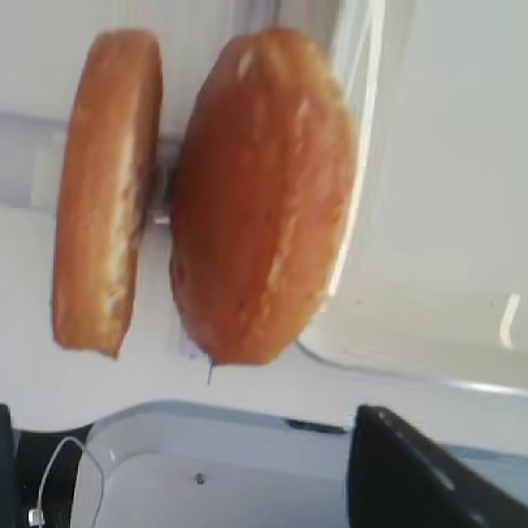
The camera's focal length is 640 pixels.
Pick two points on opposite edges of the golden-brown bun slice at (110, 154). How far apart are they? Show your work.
True size ≈ 8.4 cm
Edge pixels: (84, 348), (127, 29)
Size in the image = √((127 - 84)² + (348 - 29)²) = 322 px
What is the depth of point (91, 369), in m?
0.270
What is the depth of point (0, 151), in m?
0.244
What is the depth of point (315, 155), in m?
0.149
